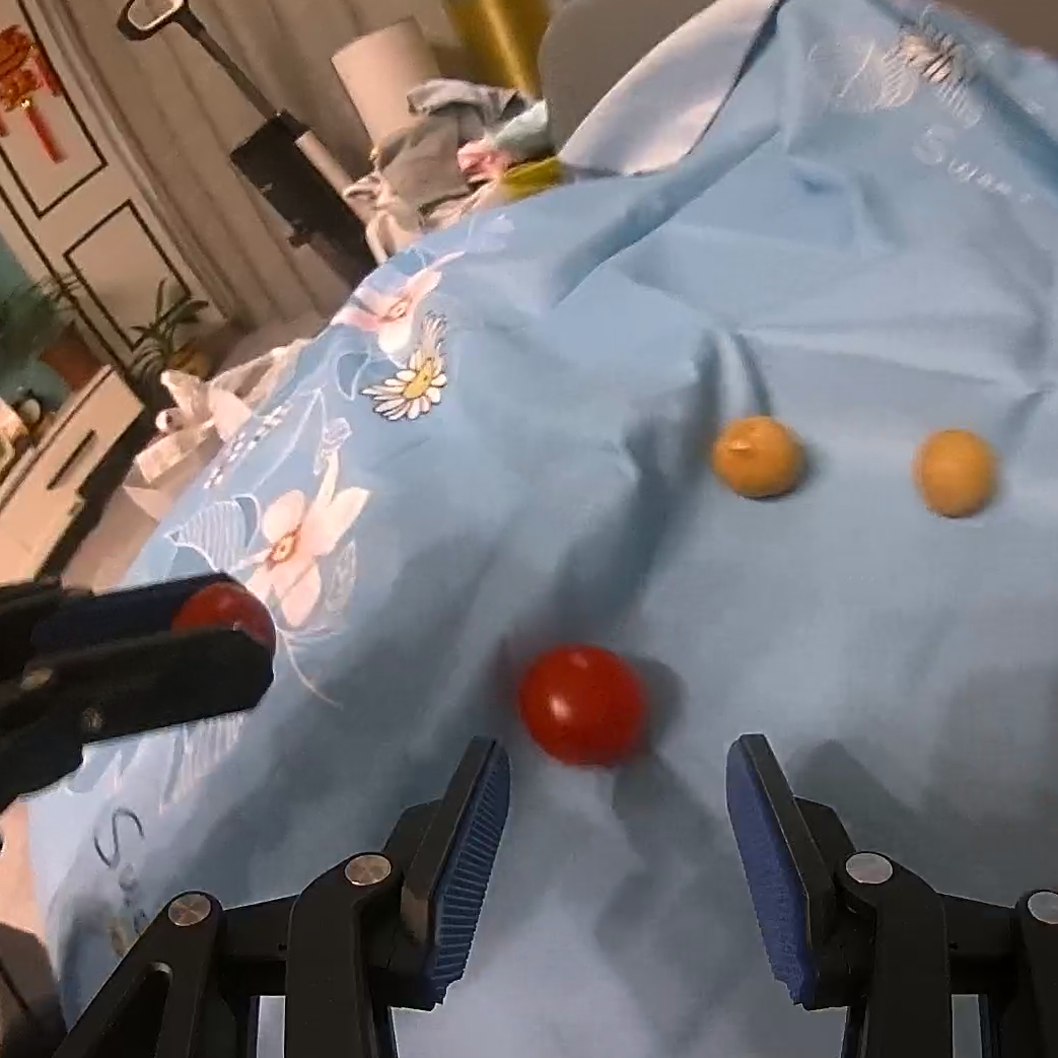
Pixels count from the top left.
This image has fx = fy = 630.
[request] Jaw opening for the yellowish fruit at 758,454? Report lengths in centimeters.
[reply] 2.8 cm
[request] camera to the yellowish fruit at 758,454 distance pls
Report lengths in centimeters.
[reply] 18.4 cm
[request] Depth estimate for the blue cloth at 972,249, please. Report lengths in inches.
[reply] 8.0 in
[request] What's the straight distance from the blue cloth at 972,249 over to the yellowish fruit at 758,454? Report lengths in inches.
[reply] 5.8 in
